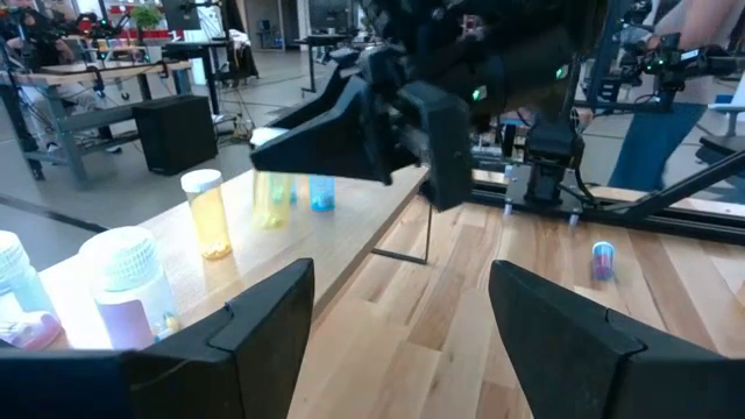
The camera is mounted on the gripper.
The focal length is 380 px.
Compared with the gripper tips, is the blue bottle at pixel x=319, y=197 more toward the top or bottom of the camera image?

Top.

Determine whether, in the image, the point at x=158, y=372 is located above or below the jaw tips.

Below.

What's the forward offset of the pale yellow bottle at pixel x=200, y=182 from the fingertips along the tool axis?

15.6 cm.

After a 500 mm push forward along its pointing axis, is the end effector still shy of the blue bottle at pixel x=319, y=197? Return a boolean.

False

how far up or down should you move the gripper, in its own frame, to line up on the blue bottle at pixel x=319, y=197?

Down by 5.0 cm.

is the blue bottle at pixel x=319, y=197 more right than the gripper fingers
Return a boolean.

False

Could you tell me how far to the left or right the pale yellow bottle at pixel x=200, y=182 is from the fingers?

Left by 13.2 cm.

